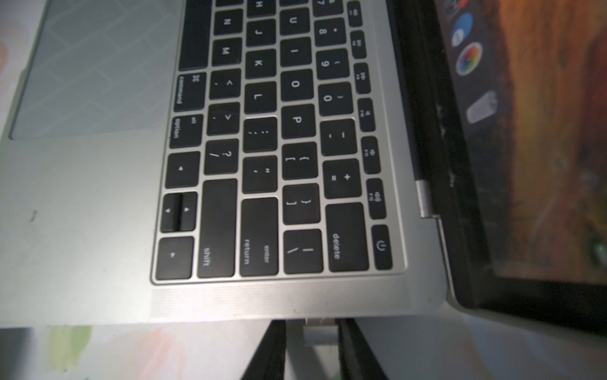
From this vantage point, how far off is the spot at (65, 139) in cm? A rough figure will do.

11 cm

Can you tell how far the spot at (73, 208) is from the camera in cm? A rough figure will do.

10 cm

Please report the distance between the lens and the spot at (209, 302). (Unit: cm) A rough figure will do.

9 cm

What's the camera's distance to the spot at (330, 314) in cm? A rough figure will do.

9 cm

